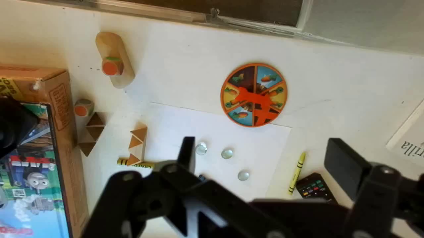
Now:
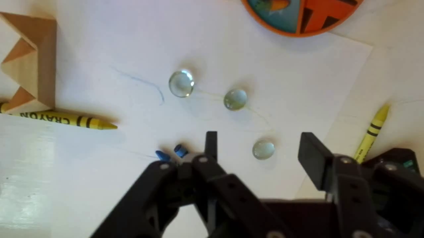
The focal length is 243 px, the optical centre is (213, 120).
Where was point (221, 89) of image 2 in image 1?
[219, 149]
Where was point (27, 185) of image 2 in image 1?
hidden
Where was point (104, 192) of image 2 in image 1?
hidden
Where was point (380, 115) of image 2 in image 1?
[301, 157]
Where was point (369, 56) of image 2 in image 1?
[290, 131]
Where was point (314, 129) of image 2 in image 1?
[268, 165]
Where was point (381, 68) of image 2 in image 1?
[298, 136]
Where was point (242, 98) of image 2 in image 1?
[230, 153]
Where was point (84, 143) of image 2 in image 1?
hidden
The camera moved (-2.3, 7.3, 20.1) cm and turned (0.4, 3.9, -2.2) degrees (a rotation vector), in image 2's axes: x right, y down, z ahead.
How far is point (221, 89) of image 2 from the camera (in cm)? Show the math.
In image 1: (219, 149)
Lens distortion: small
Without the rotation = (219, 149) rotated by (-0.4, -3.9, 2.2) degrees = (201, 151)
Disparity in y = 151 - 89 = 62 px
Pixels from centre = 151 - 120 = 31 px
Depth = (focal length · move down - pixels from centre · move ahead) / disparity = (243 · 7.3 - 31 · 20.1) / 62 = (1773.9 - 623.1) / 62 = 1150.8 / 62 = 18.6 cm
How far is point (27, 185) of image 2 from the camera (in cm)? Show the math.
In image 1: hidden, so can't triangulate
Depth by eye ≈ 20.5 cm
